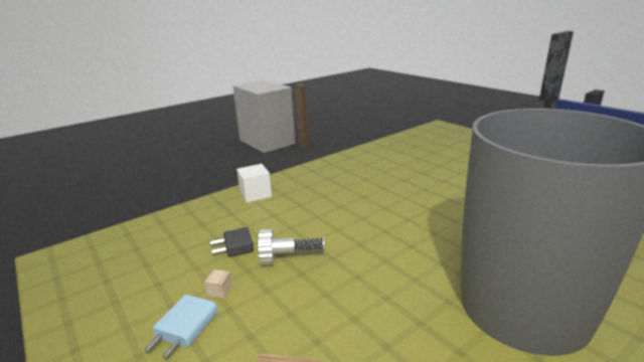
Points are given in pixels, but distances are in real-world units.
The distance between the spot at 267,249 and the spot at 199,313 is 0.093 m.
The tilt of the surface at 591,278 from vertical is 3°.
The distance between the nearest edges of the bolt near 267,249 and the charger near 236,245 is 0.011 m.
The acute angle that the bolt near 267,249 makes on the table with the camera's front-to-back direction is 88°.
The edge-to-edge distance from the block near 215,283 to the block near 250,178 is 0.177 m.
